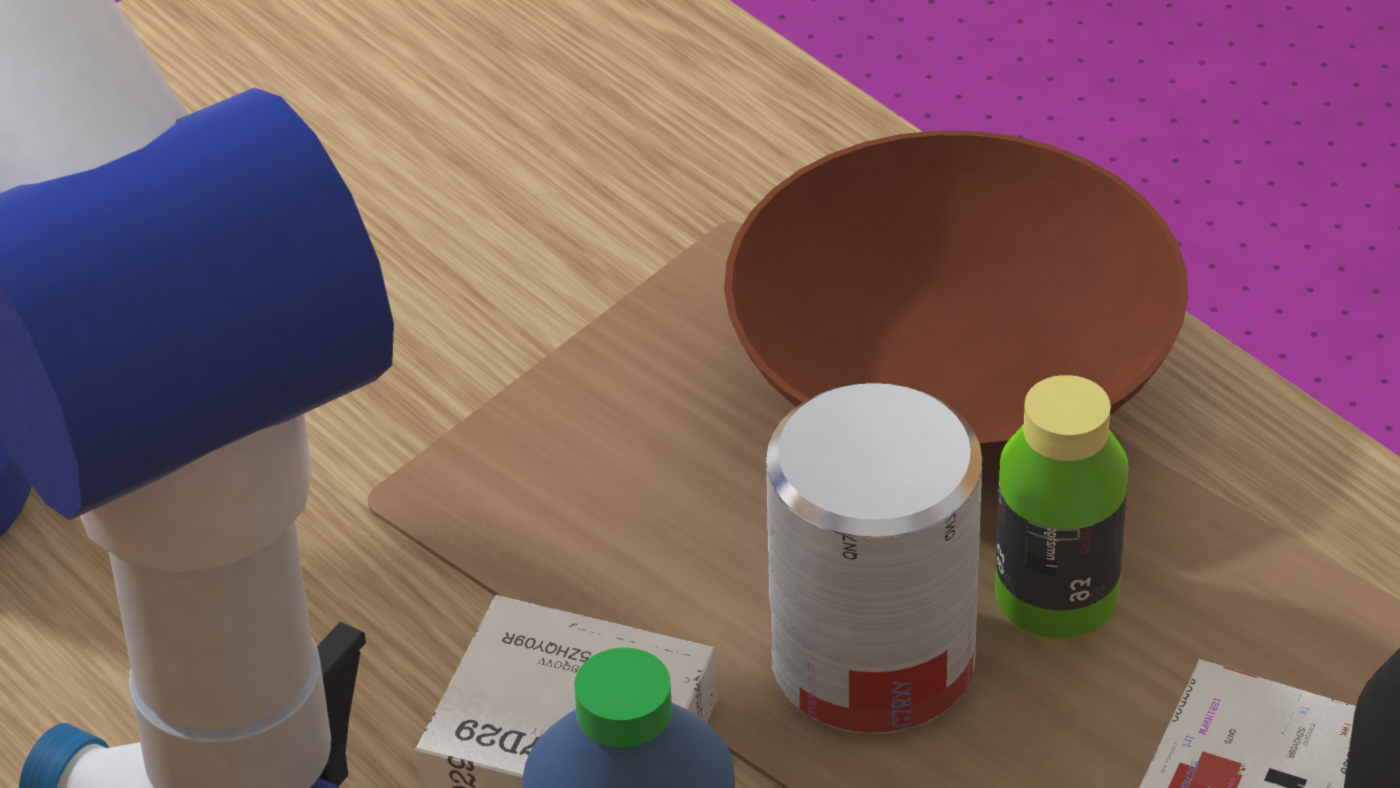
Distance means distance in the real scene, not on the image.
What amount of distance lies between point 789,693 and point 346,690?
0.222 meters

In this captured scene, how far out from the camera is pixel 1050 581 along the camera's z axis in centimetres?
134.4

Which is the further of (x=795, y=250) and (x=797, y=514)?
(x=795, y=250)

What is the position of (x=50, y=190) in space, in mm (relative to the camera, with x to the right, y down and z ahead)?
(-170, -53, 978)

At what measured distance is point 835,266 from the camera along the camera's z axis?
1489mm

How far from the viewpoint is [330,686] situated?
1.157 metres

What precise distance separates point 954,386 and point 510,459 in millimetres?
175

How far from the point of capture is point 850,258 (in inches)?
58.76

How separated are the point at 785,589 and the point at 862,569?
4.2cm

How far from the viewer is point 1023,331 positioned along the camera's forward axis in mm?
1476

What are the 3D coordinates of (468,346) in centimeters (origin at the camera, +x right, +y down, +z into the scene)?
(-9.2, -1.9, 148.9)

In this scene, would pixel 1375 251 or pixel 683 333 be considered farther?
pixel 1375 251

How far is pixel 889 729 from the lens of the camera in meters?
1.328

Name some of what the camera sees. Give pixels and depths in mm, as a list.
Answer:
- can (873, 557): 1265 mm
- bowl (956, 276): 1498 mm

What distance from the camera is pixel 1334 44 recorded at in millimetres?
3081

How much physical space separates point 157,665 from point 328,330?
0.139 m

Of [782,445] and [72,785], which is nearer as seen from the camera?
[72,785]

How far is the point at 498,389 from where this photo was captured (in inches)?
57.89
